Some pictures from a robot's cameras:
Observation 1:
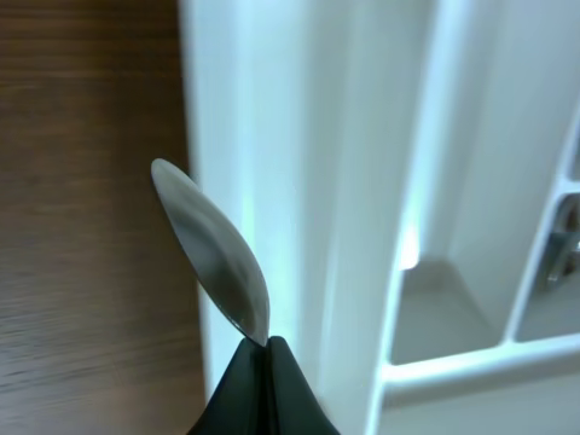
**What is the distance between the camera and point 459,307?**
Looks like 25.5cm.

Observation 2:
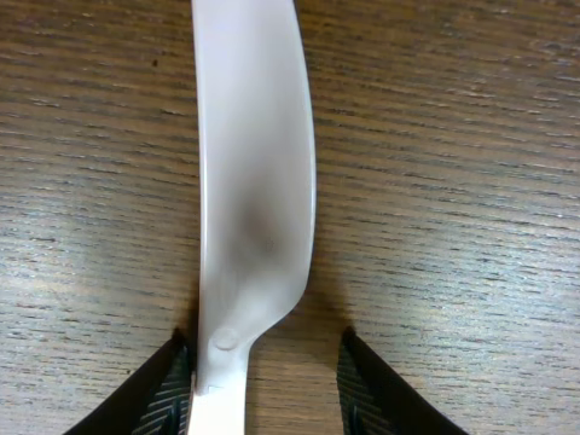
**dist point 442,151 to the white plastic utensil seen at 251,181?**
~3.6cm

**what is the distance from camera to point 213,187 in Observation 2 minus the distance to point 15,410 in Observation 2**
Looks like -2.8cm.

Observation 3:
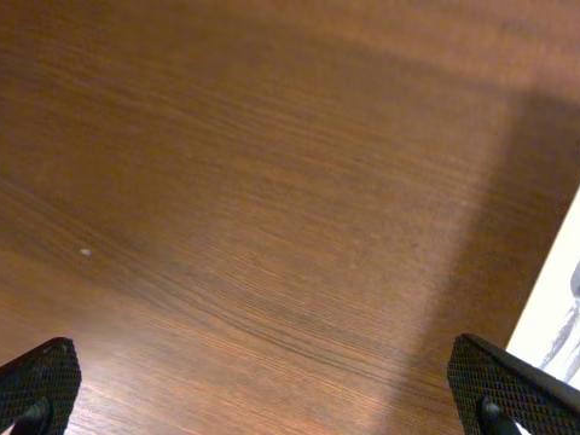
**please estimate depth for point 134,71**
I'd say 34.4cm.

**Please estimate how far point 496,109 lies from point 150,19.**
They're about 30.1cm apart.

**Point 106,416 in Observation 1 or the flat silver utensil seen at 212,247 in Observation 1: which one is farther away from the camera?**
It would be point 106,416 in Observation 1.

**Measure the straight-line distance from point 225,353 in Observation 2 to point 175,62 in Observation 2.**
approx 6.5cm

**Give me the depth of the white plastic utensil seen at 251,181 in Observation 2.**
Approximately 7.5cm.

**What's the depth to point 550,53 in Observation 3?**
I'd estimate 31.2cm.

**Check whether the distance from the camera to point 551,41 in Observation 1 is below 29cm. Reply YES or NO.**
YES

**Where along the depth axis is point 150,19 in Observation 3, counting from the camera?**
I'd estimate 34.1cm.

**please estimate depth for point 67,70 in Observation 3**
Depth: 35.1cm.

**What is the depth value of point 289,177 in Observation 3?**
The camera is 33.5cm from point 289,177 in Observation 3.

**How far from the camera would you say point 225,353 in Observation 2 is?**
Maybe 9.3cm.

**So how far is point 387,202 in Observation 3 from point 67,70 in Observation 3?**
Approximately 31.3cm.

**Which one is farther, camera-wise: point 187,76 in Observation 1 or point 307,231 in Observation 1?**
Point 307,231 in Observation 1 lies farther out.

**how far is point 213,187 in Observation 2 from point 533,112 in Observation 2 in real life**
My estimate is 6.0cm.

